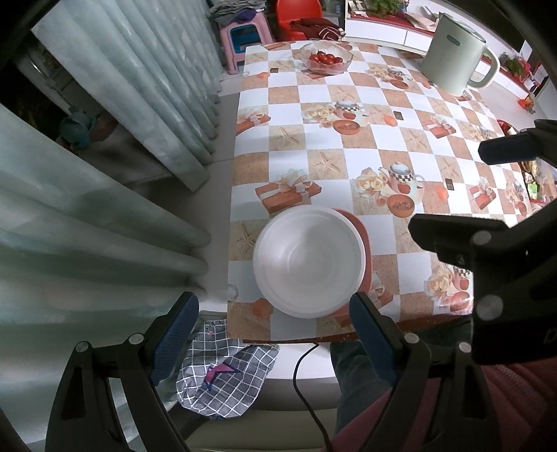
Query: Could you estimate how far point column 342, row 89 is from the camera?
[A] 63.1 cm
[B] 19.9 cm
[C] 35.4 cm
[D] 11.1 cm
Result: [C]
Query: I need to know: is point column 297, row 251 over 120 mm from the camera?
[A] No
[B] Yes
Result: [B]
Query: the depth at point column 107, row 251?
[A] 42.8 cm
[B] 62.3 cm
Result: [A]
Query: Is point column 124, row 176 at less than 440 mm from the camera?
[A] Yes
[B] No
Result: [B]
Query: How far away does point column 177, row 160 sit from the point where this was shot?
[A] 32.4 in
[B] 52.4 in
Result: [A]
